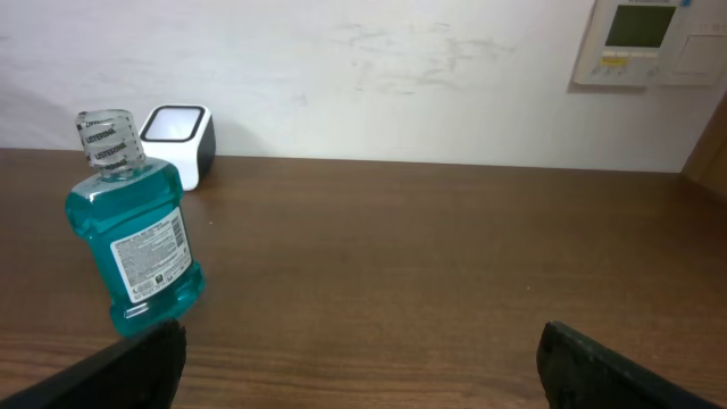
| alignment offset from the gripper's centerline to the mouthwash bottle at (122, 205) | left: 161 mm; down: 32 mm |
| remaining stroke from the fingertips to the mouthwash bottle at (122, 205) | 151 mm |
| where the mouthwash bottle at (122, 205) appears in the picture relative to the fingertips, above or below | above |
